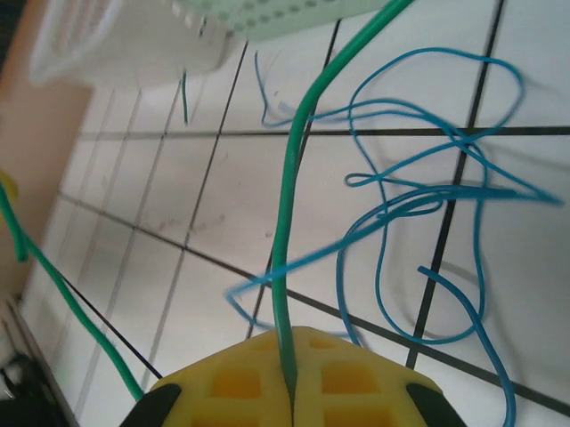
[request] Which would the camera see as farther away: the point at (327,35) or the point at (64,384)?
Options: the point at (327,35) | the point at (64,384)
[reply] the point at (64,384)
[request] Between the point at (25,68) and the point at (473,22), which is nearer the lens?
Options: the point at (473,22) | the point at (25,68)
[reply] the point at (473,22)
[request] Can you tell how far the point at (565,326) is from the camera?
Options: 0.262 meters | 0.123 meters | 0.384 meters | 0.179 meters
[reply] 0.123 meters
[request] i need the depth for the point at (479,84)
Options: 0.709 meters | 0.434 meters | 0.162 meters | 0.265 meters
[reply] 0.162 meters
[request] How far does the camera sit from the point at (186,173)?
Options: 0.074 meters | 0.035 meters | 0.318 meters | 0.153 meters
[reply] 0.318 meters
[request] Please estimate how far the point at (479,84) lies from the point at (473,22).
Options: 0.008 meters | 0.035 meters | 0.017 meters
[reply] 0.035 meters
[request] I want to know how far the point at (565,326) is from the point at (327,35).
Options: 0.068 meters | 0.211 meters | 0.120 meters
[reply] 0.211 meters
